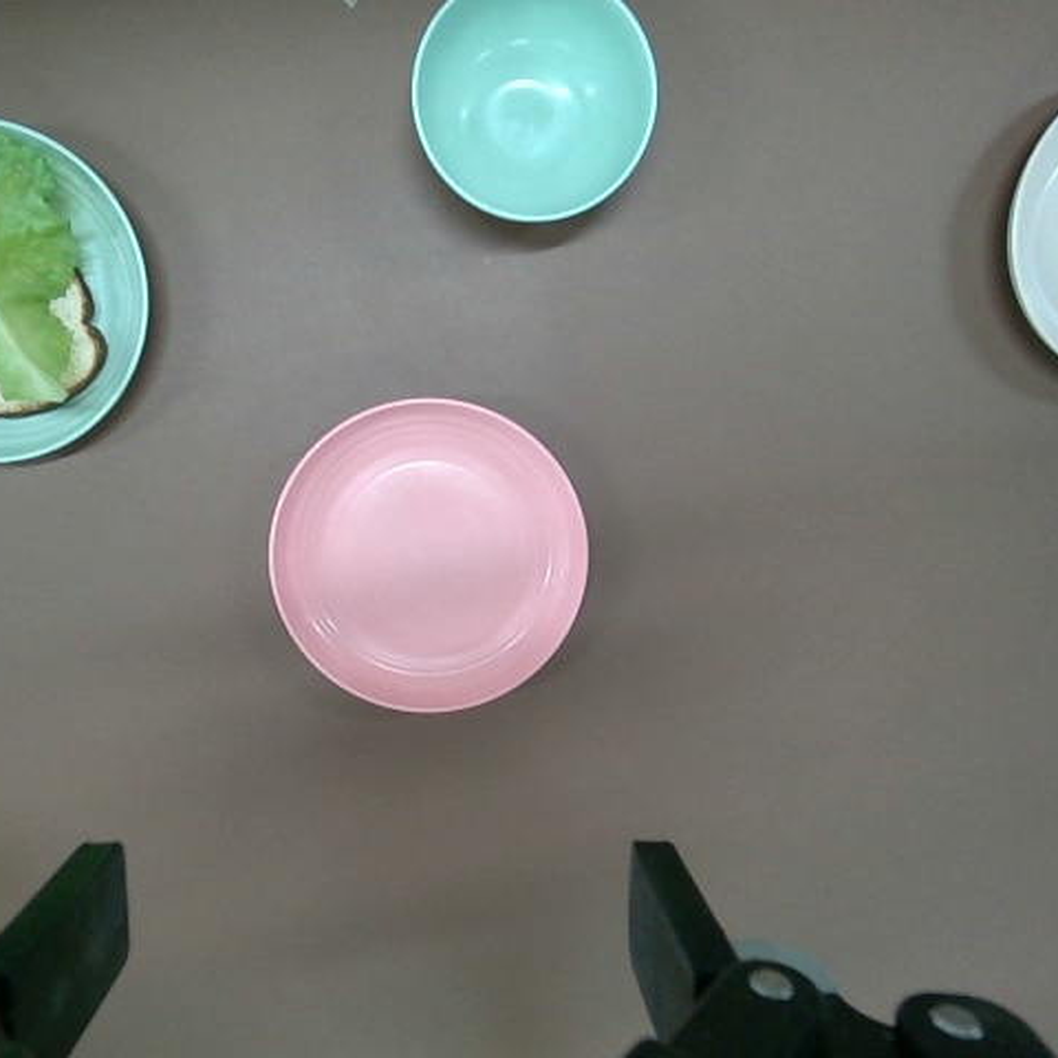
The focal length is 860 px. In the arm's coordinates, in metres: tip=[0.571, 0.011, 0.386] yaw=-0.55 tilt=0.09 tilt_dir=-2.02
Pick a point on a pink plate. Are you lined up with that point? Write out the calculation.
Pink plate: at (430, 541)
Going straight down, the gripper lands at: (413, 530)
Error right in the picture ≈ 0.011 m
Error up in the picture ≈ -0.007 m
Picture right, in the arm's axes = (cos(yaw), sin(yaw)) = (cos(-0.55), sin(-0.55)) = (0.853, -0.523)
Picture up, in the arm's axes = (-sin(yaw), cos(yaw)) = (0.523, 0.853)
Move = error right × picture right + error up × picture up = 0.011 × (0.853, -0.523) + (-0.007) × (0.523, 0.853) = (0.006, -0.012) m
Target = tip + move = (0.571, 0.011) + (0.006, -0.012) = (0.577, -0.001) m
Distance to move = √(0.006² + (-0.012)²) = 0.013 m
Lined up (within 0.02 m)? 0.013 < 0.02, so yes
